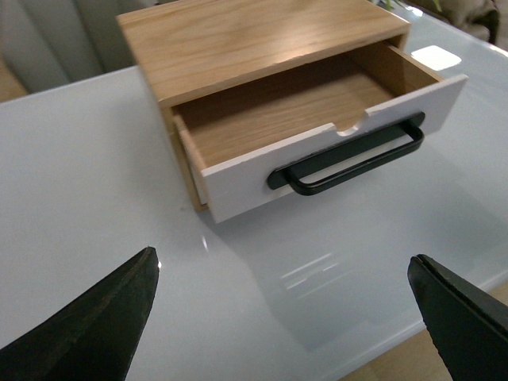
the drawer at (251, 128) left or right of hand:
left
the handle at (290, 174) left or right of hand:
right
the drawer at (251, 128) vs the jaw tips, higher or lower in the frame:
higher
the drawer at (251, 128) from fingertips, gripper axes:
1.1 cm left, then 5.9 cm down, then 31.3 cm forward
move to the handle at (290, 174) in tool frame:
2.8 cm right, then 7.0 cm down, then 20.6 cm forward
